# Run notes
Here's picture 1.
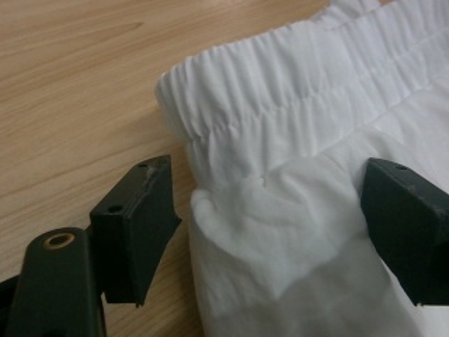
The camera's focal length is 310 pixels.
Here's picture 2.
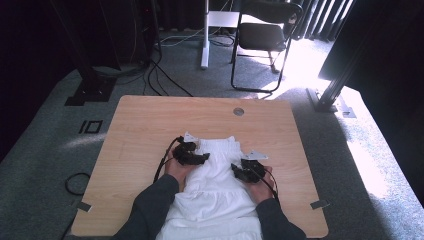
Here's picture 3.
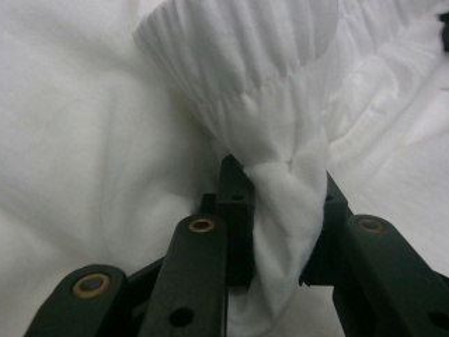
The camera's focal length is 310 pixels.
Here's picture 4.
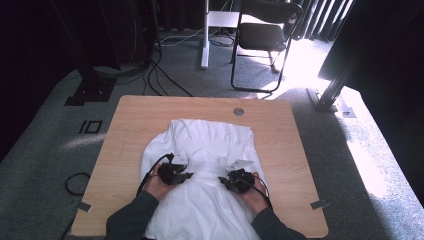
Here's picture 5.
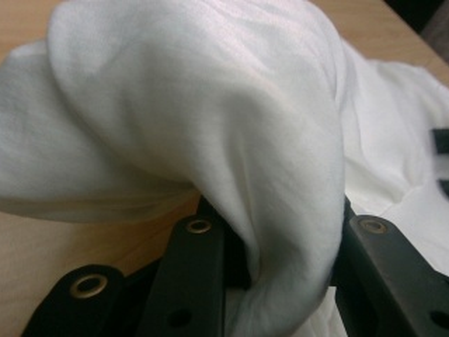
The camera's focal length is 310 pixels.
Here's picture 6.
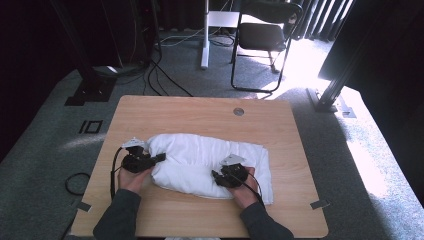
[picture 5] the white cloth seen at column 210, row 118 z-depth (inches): 3
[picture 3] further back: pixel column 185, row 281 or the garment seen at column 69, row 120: garment seen at column 69, row 120
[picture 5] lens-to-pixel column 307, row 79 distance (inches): 3
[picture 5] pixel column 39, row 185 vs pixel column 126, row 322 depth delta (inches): 1
